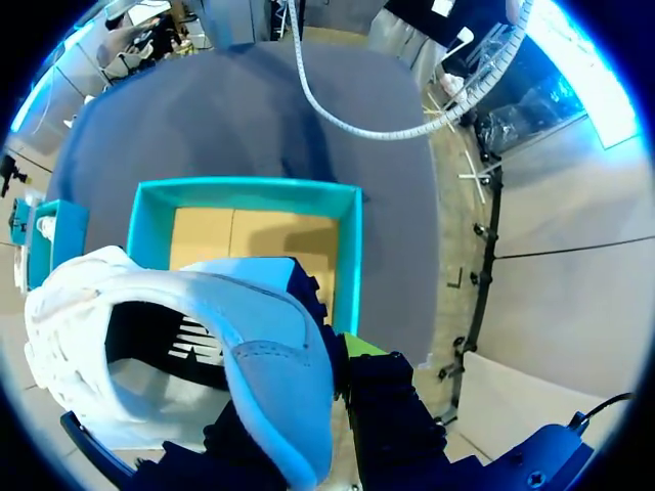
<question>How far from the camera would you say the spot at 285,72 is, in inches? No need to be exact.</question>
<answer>Looks like 18 inches.</answer>
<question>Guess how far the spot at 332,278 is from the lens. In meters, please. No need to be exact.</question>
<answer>Roughly 0.41 meters from the viewpoint.</answer>
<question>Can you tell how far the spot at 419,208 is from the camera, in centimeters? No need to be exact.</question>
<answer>Its depth is about 46 centimeters.</answer>
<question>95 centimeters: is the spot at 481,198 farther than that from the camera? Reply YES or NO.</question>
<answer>YES</answer>
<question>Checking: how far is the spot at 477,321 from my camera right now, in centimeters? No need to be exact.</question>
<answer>I'd say 124 centimeters.</answer>
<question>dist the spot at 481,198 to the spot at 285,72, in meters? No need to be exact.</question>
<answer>It comes to 1.68 meters.</answer>
